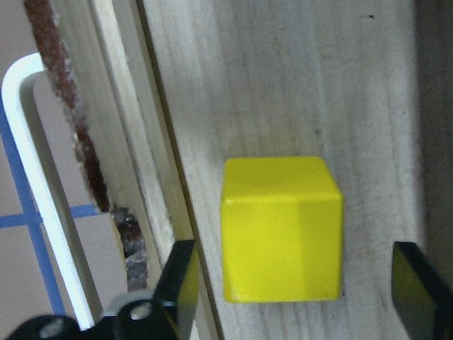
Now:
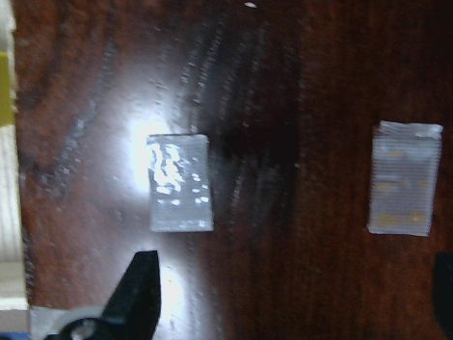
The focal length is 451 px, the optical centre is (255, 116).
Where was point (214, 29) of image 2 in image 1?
out of view
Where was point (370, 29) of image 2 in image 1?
out of view
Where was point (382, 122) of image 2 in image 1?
out of view
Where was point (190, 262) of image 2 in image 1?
out of view
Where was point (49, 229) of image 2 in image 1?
out of view
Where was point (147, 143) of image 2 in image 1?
out of view
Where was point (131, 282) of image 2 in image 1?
on the gripper
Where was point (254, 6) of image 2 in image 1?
out of view
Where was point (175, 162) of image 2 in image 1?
out of view
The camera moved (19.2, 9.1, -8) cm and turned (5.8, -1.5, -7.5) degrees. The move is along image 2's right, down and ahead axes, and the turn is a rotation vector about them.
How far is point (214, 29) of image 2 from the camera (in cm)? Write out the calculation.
Same point in image 1: out of view, so can't triangulate
Depth ≈ 23.2 cm
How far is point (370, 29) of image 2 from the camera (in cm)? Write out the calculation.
Same point in image 1: out of view, so can't triangulate
Depth ≈ 23.0 cm
